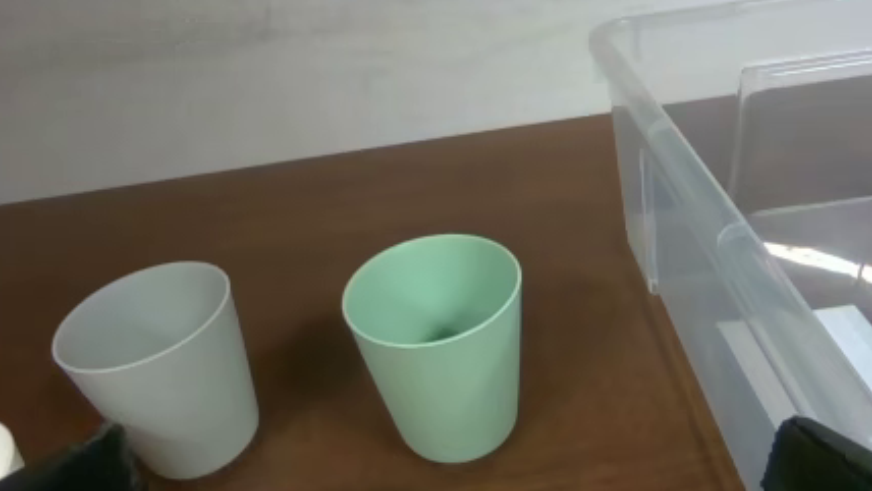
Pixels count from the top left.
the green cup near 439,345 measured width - 67 millimeters
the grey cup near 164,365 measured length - 100 millimeters
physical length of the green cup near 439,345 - 103 millimeters
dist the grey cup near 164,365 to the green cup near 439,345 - 116 millimeters
